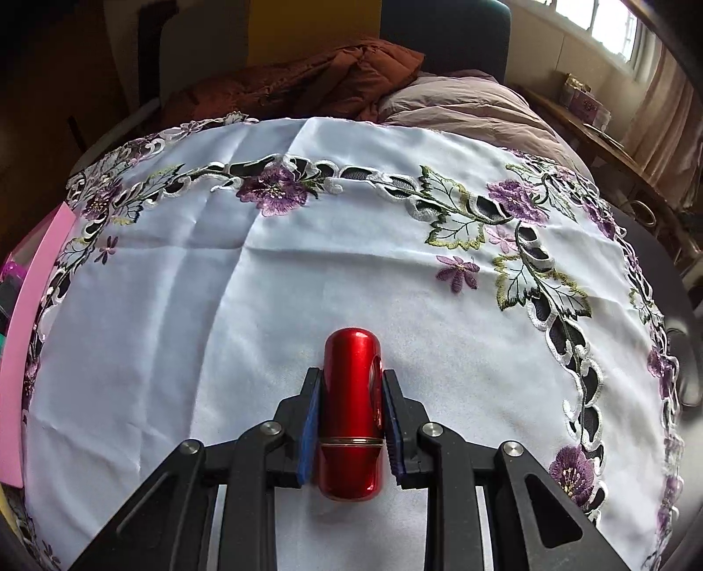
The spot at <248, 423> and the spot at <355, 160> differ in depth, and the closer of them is the spot at <248, 423>.
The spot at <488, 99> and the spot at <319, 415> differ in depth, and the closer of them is the spot at <319, 415>.
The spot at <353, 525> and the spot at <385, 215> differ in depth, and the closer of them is the spot at <353, 525>.
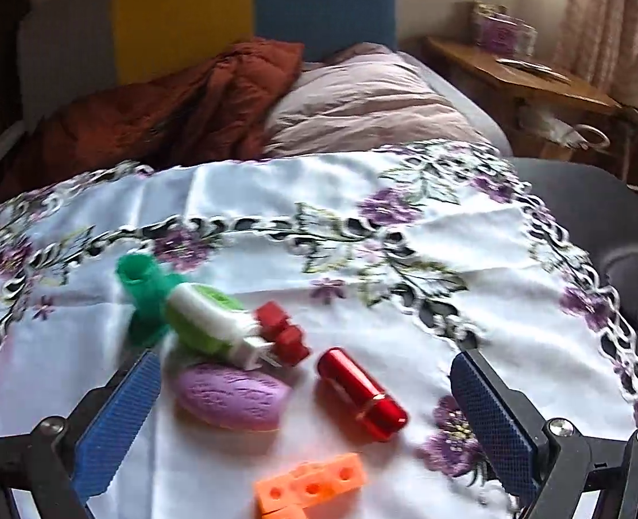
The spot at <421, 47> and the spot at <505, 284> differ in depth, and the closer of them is the spot at <505, 284>.
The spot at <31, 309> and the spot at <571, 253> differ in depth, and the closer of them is the spot at <31, 309>.
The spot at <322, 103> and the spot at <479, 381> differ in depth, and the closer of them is the spot at <479, 381>.
